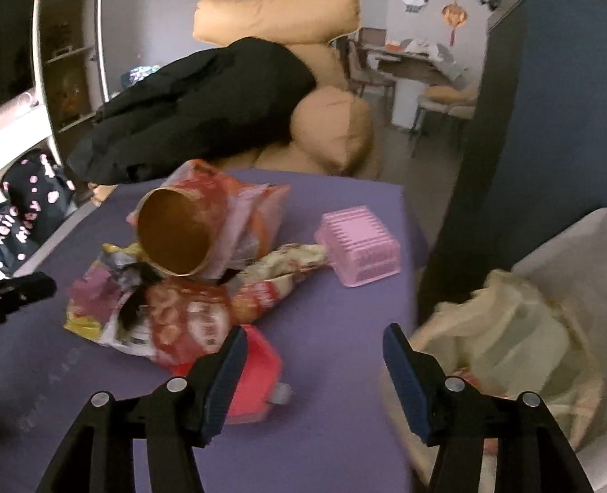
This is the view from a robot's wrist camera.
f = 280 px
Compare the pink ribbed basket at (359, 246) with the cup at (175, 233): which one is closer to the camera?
the cup

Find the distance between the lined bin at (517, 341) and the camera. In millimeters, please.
210 millimeters

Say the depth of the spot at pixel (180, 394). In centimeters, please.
6.6 centimeters

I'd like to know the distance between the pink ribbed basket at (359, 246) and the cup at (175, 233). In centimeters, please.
15.7 centimeters

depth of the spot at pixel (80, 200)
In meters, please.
1.370 meters

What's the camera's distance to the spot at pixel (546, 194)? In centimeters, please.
24.3 centimeters

